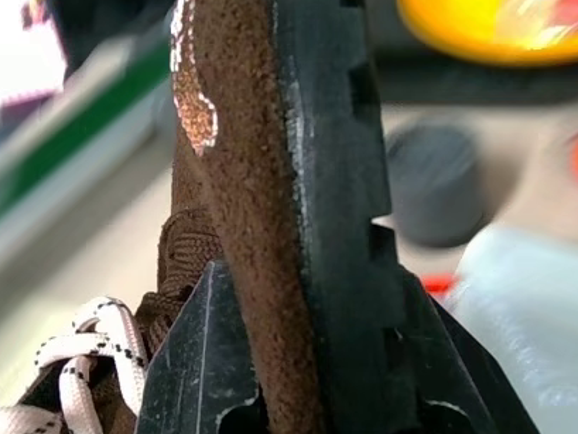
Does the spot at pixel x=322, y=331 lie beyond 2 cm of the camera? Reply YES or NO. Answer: YES
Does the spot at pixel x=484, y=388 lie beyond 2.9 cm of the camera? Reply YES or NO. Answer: YES
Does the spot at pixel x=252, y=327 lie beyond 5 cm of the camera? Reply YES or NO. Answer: YES
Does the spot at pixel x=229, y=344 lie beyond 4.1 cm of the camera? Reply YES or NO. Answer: YES
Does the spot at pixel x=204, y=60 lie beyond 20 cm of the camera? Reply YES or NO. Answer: NO
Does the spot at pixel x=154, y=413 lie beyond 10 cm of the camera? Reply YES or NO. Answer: NO
